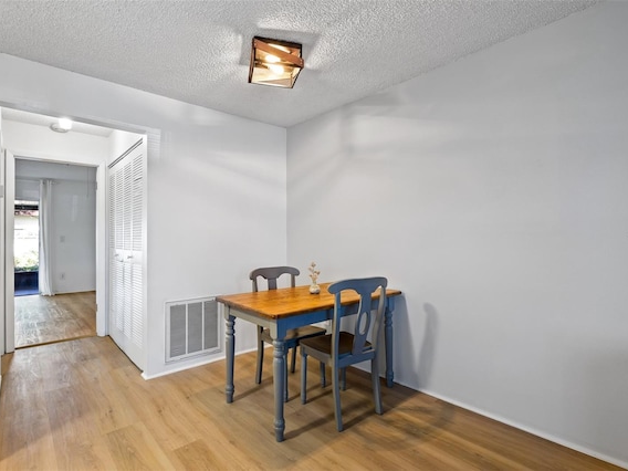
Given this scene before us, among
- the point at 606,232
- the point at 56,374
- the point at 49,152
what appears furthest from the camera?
the point at 49,152

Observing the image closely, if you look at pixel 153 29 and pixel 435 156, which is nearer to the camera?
pixel 153 29

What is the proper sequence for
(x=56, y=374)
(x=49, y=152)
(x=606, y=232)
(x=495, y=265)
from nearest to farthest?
(x=606, y=232) → (x=495, y=265) → (x=56, y=374) → (x=49, y=152)

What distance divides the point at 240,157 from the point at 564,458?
3299 millimetres

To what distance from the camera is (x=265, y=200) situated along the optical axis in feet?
11.9

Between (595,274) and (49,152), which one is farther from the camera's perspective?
(49,152)

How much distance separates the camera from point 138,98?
2782 millimetres

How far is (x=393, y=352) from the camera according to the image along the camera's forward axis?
8.91 ft

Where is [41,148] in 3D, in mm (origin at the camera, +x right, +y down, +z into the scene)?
(-2979, -949, 3678)

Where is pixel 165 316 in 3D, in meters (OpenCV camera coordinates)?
(-1.29, 0.71, 2.93)

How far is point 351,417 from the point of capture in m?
2.20

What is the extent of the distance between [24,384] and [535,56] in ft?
14.2

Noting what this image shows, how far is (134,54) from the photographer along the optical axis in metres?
2.24

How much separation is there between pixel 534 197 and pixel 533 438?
1.40 metres

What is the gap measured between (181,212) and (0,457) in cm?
193

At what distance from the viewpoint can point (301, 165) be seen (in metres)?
3.63

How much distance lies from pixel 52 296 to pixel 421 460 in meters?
7.48

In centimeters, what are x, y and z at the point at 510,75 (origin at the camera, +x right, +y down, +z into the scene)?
(123, -100, 212)

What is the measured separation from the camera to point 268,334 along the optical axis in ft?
8.34

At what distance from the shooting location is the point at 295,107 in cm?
318

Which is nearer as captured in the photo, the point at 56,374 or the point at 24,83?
the point at 24,83

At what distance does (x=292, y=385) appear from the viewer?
2671 mm

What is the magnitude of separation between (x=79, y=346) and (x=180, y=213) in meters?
1.97
